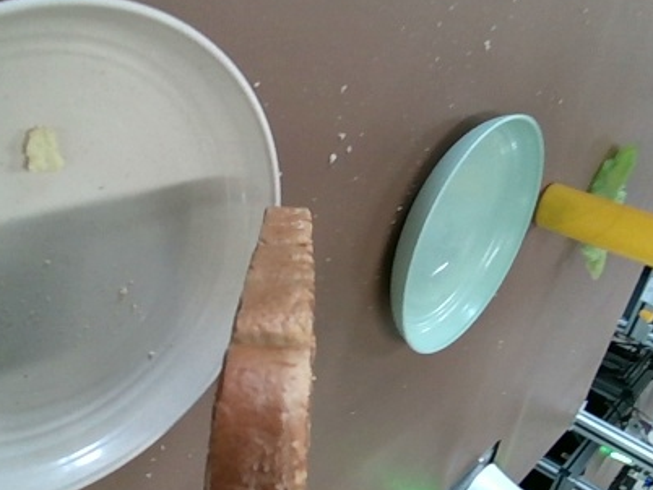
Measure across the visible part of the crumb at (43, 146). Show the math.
Actual size ≈ 1.5 cm
Endpoints: (43, 127), (43, 172)
Size in pixels = 172 - 127 = 45 px
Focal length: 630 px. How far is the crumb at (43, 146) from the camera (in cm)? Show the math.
Distance = focal length * actual size / size in pixels = 630 * 1.5 / 45 = 21.0 cm
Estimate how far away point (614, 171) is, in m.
0.763
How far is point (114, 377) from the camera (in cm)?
28.5
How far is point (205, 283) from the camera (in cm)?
29.9
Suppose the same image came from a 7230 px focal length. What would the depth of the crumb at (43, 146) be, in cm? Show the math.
Distance = focal length * actual size / size in pixels = 7230 * 1.5 / 45 = 241.0 cm
